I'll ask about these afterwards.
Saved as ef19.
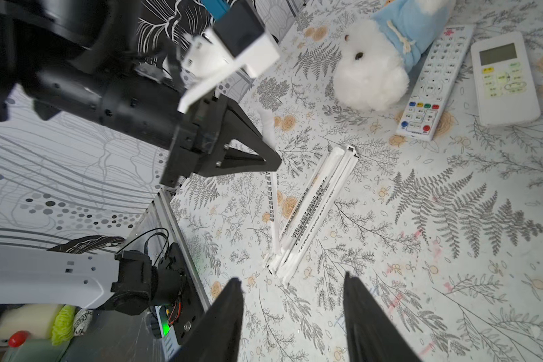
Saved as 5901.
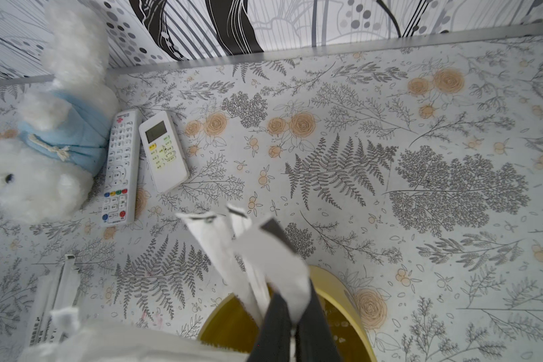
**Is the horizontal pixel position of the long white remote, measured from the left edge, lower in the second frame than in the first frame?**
yes

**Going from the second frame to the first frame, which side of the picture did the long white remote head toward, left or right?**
right

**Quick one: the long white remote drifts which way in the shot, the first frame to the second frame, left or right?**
left

